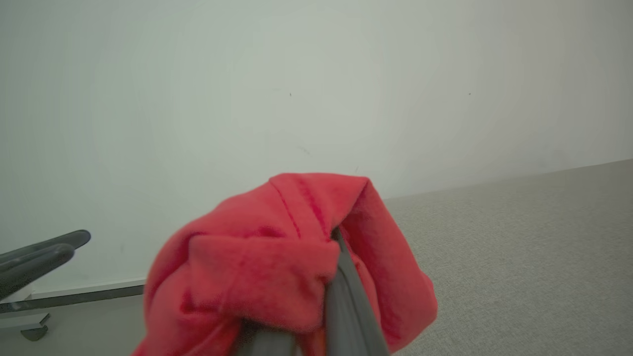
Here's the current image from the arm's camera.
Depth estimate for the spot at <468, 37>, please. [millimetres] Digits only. 669
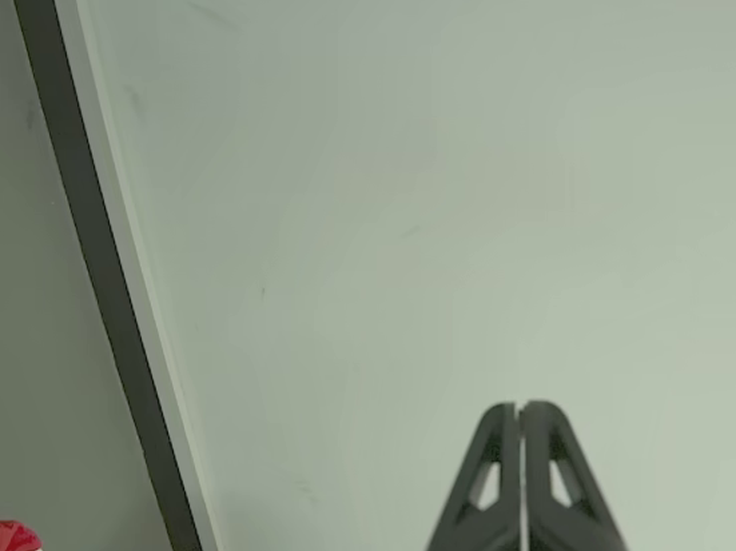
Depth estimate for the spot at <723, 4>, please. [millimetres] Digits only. 584
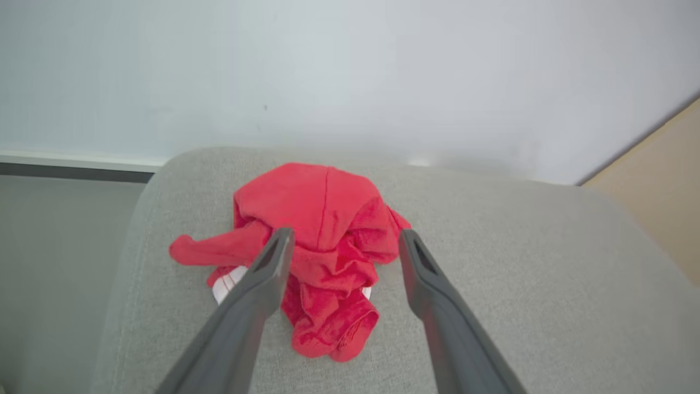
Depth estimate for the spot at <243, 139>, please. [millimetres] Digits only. 525
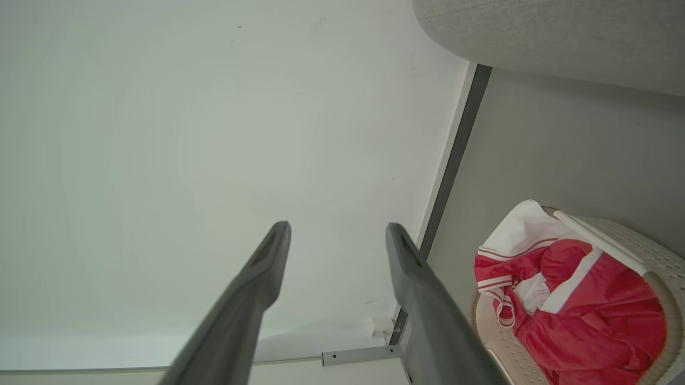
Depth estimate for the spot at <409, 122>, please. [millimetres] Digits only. 687
